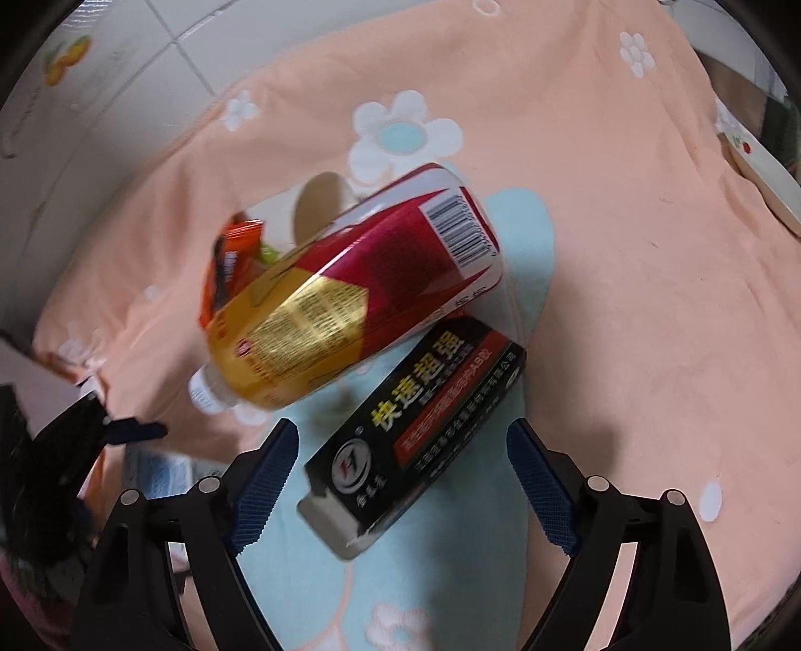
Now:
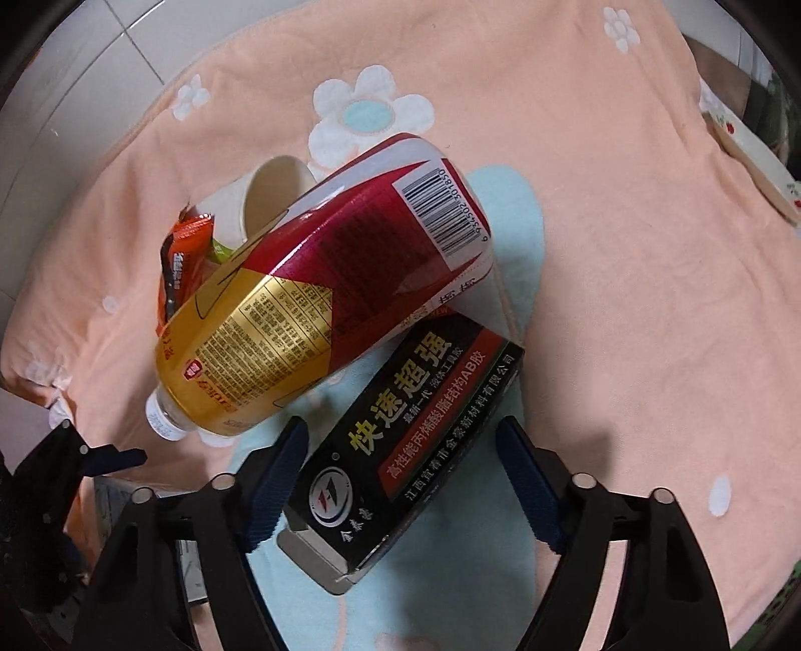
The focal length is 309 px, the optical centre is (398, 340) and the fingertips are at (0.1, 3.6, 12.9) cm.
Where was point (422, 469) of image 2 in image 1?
[431, 444]
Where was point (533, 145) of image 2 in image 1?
[549, 170]
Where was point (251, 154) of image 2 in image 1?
[296, 168]
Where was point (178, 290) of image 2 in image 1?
[228, 283]
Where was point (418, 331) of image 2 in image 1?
[436, 330]
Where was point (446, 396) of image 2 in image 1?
[456, 384]
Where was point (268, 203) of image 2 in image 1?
[314, 213]
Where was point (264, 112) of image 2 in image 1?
[308, 129]
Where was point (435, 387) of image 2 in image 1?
[447, 376]
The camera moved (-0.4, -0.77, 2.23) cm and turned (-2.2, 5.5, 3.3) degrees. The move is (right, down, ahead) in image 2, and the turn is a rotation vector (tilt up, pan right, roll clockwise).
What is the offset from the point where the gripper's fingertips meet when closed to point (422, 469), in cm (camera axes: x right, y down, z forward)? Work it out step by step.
In image 1: (431, 444)
Lens distortion: small
Corrected for the turn = (431, 444) rotated by (2.2, -5.5, -3.3) degrees = (406, 429)
Disparity in y = 429 - 469 = -40 px
Pixels from centre = 429 - 340 = 89 px
Depth = (focal length * move down - pixels from centre * move ahead) / disparity = (309 * (-0.77) - 89 * 2.23) / (-40) = (-237.93 - 198.47) / (-40) = -436.4 / (-40) = 10.9 cm
Right of the camera ≈ 0.9 cm
Down from the camera ≈ 4.9 cm
Offset = (right, down, depth) - fingertips = (0.9, 4.9, 10.9) - (0.1, 3.6, 12.9) = (0.8, 1.3, -2.0) cm
If I closed now, would that point be between the fingertips? yes
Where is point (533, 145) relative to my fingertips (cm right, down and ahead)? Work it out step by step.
In image 1: (549, 170)
Lens distortion: too large to triangulate
Estimated depth ≈ 16.9 cm
Right of the camera ≈ 9.4 cm
Down from the camera ≈ -13.6 cm
Offset = (right, down, depth) - fingertips = (9.4, -13.6, 16.9) - (0.1, 3.6, 12.9) = (9.3, -17.2, 4.0) cm
If I closed now, would that point be between the fingertips? no
